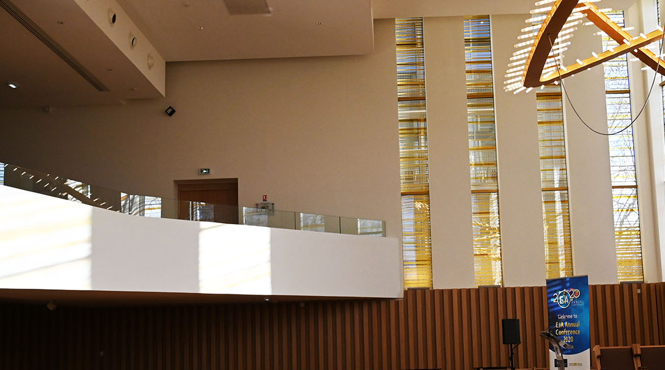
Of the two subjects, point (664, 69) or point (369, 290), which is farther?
point (369, 290)

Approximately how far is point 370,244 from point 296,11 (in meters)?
4.38

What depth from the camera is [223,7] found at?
48.5ft

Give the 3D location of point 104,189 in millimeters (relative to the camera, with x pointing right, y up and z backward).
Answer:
(-3243, -55, -12861)

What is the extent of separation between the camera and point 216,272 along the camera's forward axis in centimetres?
1413

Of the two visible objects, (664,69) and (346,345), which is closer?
(664,69)

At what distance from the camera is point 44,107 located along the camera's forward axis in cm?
1772

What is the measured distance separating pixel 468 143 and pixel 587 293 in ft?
22.5

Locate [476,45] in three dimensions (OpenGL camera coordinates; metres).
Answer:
(2.88, 2.79, -17.63)

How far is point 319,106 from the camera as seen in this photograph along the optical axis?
57.1ft

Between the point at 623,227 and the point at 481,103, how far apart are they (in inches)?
143

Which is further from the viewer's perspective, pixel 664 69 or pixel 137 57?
pixel 137 57

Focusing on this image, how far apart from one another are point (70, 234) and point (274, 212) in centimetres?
390

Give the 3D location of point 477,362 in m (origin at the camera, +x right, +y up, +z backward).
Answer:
(2.68, -3.27, -16.33)

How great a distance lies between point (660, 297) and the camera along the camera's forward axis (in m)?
15.9

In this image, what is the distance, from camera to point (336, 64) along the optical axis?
57.6 feet

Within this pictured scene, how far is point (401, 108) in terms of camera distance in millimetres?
17549

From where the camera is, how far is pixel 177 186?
1761 cm

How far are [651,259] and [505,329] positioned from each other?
6.38 meters

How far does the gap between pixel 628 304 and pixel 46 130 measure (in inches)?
459

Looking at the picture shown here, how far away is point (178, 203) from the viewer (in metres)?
14.0
